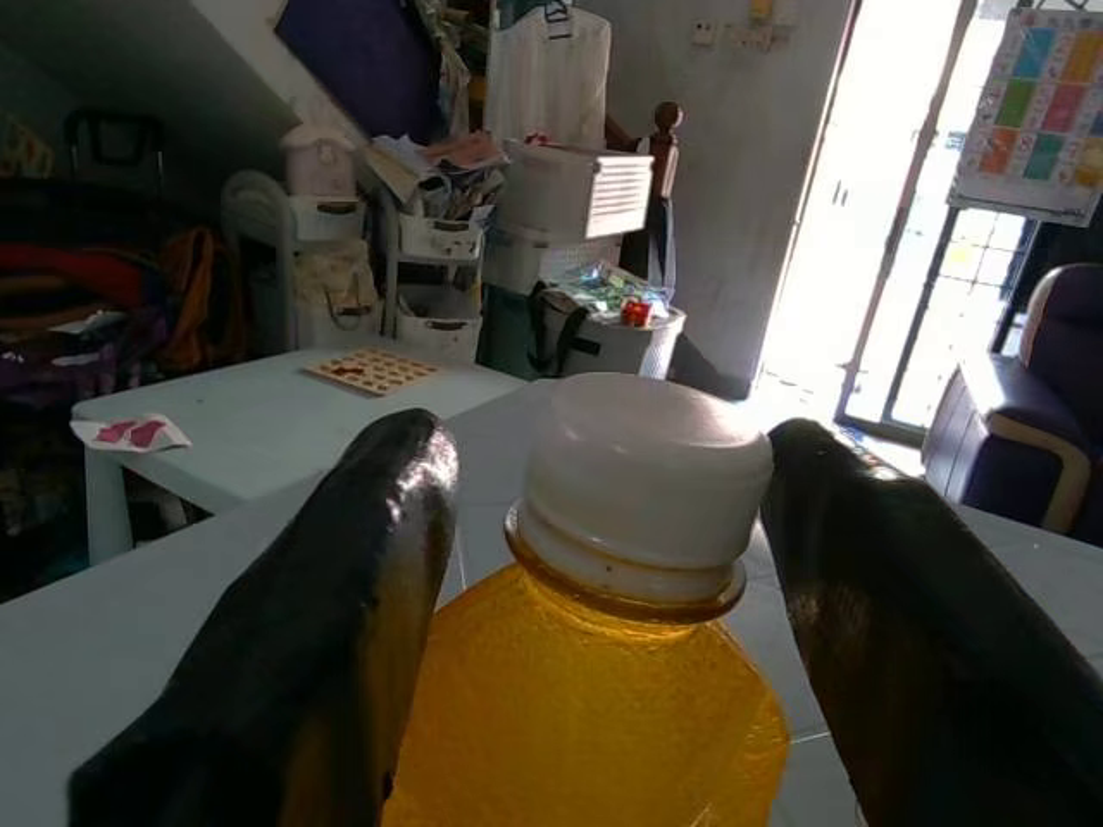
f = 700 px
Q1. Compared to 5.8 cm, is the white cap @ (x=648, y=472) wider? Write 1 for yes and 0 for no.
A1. 0

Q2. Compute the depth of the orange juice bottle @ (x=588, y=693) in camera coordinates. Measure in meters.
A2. approx. 0.087 m

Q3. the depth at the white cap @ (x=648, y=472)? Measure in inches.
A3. approx. 3.0 in

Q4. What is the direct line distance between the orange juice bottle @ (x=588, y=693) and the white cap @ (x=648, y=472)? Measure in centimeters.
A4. approx. 3.1 cm

